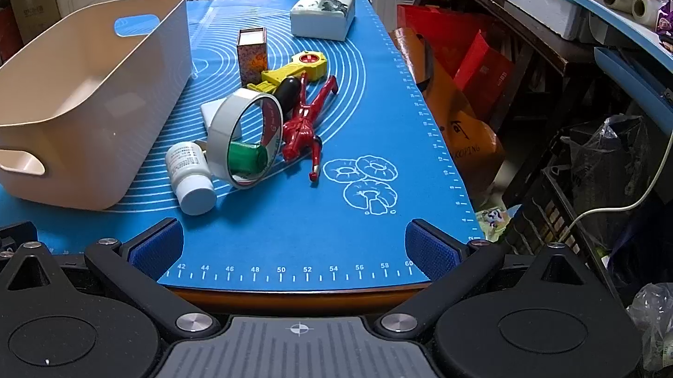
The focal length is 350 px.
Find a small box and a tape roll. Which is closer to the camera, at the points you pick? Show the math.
Small box: pixel (250, 41), depth ≈ 43.4 cm
Tape roll: pixel (237, 103), depth ≈ 26.9 cm
Comparison: 26.9 < 43.4
Closer to the camera: tape roll
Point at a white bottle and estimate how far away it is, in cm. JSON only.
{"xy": [188, 171], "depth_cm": 28.4}
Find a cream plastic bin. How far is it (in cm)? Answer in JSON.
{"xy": [69, 118], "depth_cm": 21.3}
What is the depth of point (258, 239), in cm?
27.4
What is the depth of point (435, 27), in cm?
110.8
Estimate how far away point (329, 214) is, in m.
0.293
